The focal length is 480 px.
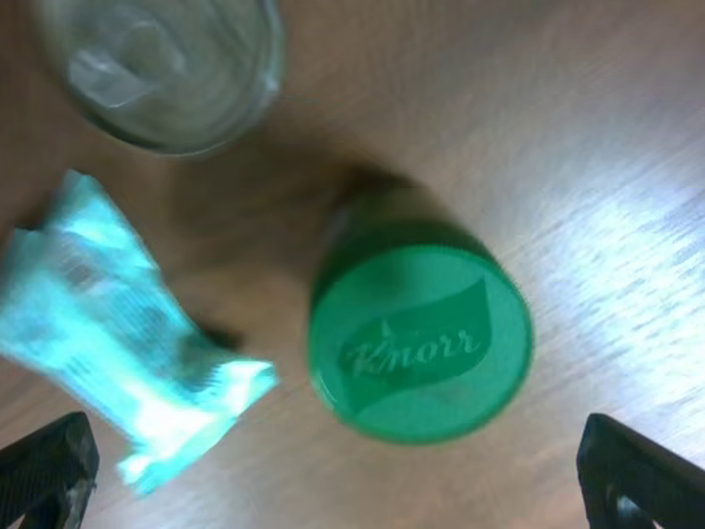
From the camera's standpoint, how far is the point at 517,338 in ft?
0.450

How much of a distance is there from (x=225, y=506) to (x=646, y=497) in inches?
9.75

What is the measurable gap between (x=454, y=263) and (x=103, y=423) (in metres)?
0.215

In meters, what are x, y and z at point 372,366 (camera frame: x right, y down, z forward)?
(0.006, 0.030, 0.140)

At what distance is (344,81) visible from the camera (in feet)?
0.624

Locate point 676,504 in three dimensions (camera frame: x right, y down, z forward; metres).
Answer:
(0.047, 0.035, 0.069)

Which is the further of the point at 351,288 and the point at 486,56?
the point at 486,56

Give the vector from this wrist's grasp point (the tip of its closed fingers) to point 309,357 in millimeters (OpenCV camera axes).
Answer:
(-10, -8, 43)

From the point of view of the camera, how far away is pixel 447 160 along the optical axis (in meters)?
0.202

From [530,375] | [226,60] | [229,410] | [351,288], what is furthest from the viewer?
[530,375]

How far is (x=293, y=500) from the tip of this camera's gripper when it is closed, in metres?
0.200

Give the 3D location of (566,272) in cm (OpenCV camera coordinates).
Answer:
(9.8, 0.4, 22.0)

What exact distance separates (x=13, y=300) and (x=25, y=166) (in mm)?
58

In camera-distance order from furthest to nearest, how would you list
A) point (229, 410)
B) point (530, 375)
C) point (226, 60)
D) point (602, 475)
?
point (530, 375), point (229, 410), point (226, 60), point (602, 475)

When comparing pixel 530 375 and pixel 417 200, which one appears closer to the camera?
pixel 417 200

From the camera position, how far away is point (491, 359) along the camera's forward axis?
5.48 inches

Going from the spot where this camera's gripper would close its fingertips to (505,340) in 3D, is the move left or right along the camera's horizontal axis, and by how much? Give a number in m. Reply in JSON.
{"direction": "right", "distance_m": 0.047}

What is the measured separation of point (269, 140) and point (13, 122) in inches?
4.20

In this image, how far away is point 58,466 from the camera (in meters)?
0.081

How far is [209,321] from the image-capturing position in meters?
0.226

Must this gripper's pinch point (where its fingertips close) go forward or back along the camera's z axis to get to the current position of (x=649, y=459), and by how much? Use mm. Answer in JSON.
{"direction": "back", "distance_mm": 19}

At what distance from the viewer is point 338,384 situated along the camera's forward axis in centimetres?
14.1

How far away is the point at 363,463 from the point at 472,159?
0.551ft

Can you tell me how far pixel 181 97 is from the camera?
16.3cm

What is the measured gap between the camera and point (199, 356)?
210mm

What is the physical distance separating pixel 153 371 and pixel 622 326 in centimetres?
21.4

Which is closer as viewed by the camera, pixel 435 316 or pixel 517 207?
pixel 435 316
